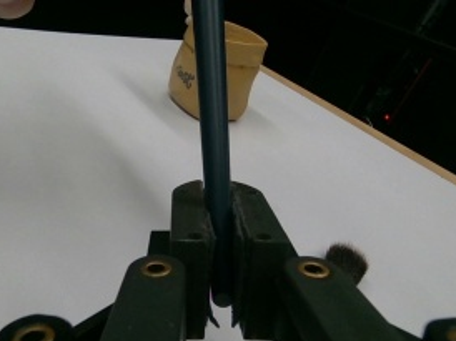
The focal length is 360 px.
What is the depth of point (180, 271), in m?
0.069
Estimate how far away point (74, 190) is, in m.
0.220
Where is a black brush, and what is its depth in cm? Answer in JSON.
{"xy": [343, 255], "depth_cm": 20.4}
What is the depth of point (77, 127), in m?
0.281
